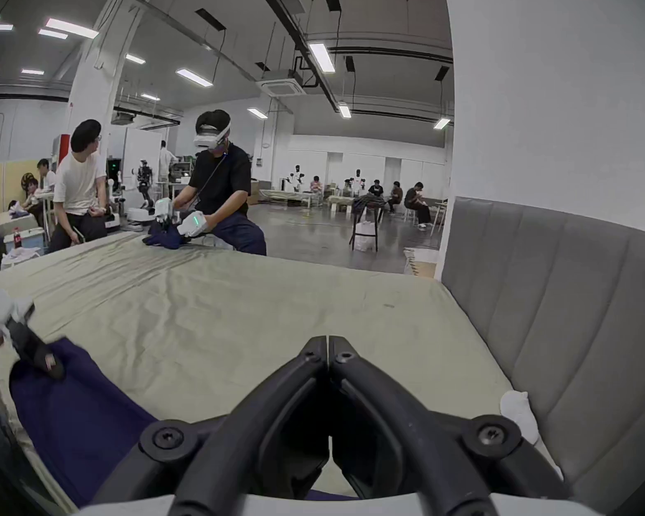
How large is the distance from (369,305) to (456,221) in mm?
500

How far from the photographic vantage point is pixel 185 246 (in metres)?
1.12

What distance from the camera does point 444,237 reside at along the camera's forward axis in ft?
4.37

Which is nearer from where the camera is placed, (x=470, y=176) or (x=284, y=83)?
(x=470, y=176)

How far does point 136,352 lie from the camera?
37.9 centimetres

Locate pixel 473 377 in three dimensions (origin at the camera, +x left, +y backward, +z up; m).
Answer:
(-0.329, -0.412, -0.275)

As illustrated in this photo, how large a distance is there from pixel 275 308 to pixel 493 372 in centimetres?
59.6

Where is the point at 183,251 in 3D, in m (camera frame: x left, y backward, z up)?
(0.693, -1.048, 0.022)

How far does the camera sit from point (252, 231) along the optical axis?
130.6cm

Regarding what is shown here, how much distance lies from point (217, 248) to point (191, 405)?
941 millimetres

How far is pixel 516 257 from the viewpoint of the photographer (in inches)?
17.17

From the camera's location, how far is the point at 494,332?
0.48 metres

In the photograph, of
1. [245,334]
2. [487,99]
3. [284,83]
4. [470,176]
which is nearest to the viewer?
[245,334]

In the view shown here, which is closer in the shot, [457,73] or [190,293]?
[190,293]

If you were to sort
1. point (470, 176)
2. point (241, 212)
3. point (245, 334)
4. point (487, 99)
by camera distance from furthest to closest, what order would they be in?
point (241, 212)
point (470, 176)
point (487, 99)
point (245, 334)

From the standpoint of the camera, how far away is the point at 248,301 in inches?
26.64

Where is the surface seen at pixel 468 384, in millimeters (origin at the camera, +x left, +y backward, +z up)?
(-305, -393, -278)

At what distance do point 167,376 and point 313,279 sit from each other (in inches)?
24.38

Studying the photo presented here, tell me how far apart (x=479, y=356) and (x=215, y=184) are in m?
1.57

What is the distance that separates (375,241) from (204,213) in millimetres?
2314

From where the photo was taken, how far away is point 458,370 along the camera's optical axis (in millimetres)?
438

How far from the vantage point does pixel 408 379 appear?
0.42 metres

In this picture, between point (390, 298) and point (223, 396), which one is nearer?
point (223, 396)
